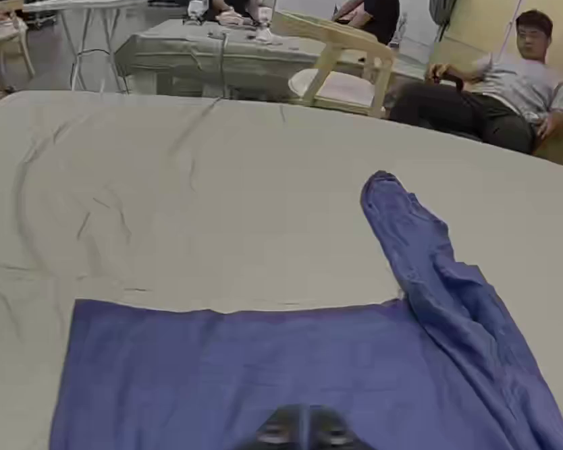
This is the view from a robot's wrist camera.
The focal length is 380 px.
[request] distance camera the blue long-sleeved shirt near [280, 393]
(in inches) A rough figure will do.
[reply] ~13 inches
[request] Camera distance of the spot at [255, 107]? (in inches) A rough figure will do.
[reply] ~38 inches
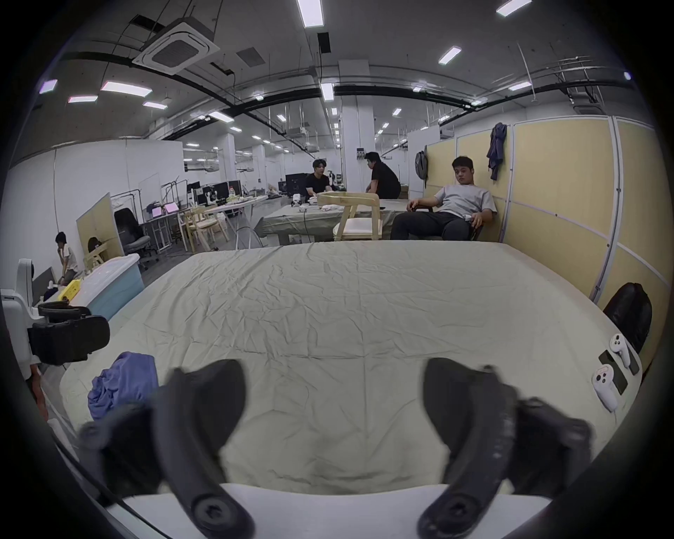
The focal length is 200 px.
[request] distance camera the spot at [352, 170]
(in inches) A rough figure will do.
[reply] ~231 inches
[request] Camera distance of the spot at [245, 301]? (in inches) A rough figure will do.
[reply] ~23 inches
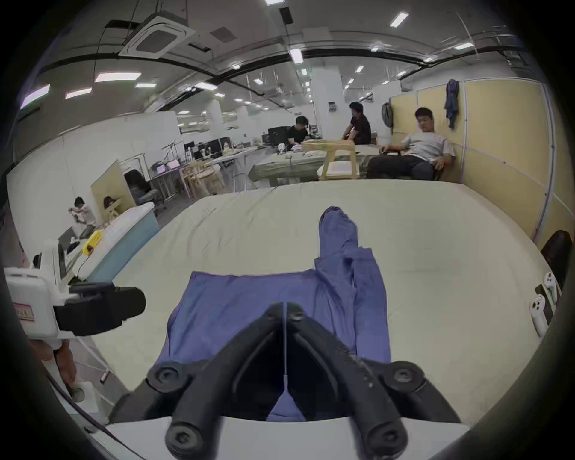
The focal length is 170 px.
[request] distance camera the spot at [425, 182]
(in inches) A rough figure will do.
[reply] ~32 inches
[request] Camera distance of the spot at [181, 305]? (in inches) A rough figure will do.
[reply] ~15 inches
